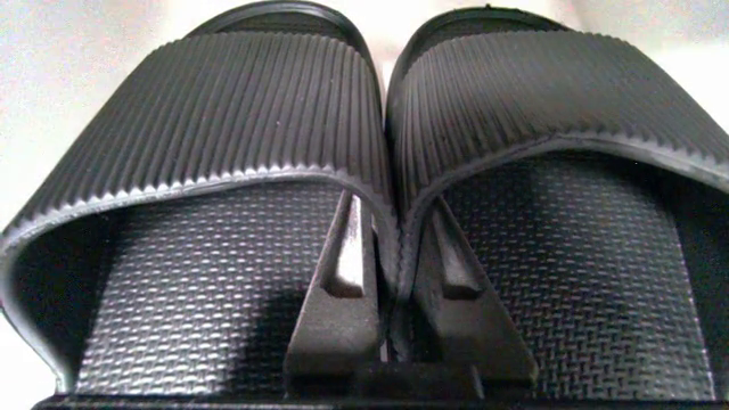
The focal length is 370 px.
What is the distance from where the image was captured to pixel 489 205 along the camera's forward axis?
0.435ft

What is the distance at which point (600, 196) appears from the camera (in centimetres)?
13.3

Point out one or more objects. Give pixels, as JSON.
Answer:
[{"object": "black slippers", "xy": [262, 148]}]
